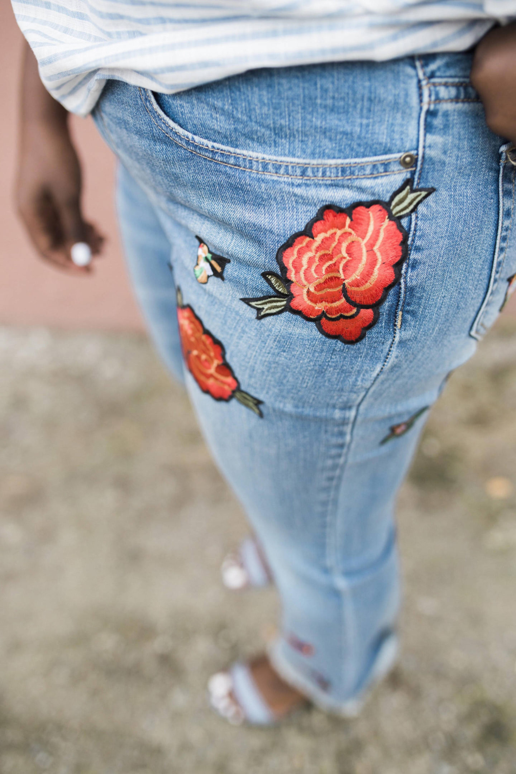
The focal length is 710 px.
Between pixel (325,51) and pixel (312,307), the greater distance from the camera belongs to pixel (312,307).
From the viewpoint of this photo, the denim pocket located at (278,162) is 41.4 centimetres away.
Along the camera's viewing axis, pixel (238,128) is 41.3 centimetres out.
